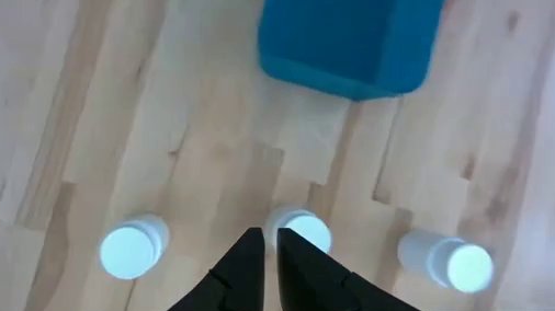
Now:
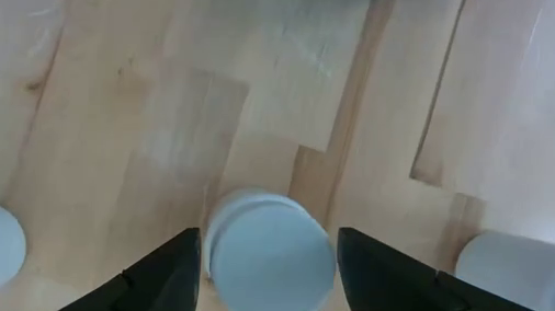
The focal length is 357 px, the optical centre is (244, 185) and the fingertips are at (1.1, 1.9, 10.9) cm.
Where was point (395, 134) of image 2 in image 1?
[363, 175]
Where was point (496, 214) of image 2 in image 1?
[419, 219]
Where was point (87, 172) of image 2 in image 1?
[200, 196]
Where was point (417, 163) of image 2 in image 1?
[376, 191]
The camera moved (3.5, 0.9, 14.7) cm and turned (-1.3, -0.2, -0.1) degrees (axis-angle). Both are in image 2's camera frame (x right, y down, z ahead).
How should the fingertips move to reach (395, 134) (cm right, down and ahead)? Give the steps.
In image 1: (363, 175)
Lens distortion: small
Without the rotation = (363, 175) rotated by (1.3, 0.2, 0.1) degrees = (365, 167)
Disparity in y = 167 − 134 = 33 px
Pixels from centre = 167 − 185 = -18 px
Depth = (focal length × move down − pixels from centre × move ahead) / disparity = (357 × 0.9 − (-18) × 14.7) / 33 = (321.3 − (-264.6)) / 33 = 585.9 / 33 = 17.8 cm
Right of the camera = (x − centre x) × depth / focal length = (395 − 244) × 17.8 / 357 = 7.5 cm
Down from the camera = (y − centre y) × depth / focal length = (134 − 185) × 17.8 / 357 = -2.5 cm
From the fingertips = (right, down, depth) − fingertips = (7.5, -2.5, 17.8) − (1.1, 1.9, 10.9) = (6.4, -4.4, 6.9) cm
Between the fingers? no
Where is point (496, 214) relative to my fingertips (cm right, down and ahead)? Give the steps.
In image 1: (419, 219)
Lens distortion: small
Without the rotation = (419, 219) rotated by (1.3, 0.2, 0.1) degrees = (420, 211)
Disparity in x = 420 − 496 = -76 px
Pixels from centre = 420 − 244 = 176 px
Depth = (focal length × move right − pixels from centre × move ahead) / disparity = (357 × 3.5 − 176 × 14.7) / (-76) = (1249.5 − 2587.2) / (-76) = -1337.7 / (-76) = 17.6 cm
Right of the camera ≈ 12.6 cm
Down from the camera ≈ 1.4 cm
From the fingertips = (right, down, depth) − fingertips = (12.6, 1.4, 17.6) − (1.1, 1.9, 10.9) = (11.5, -0.5, 6.7) cm
Between the fingers? no
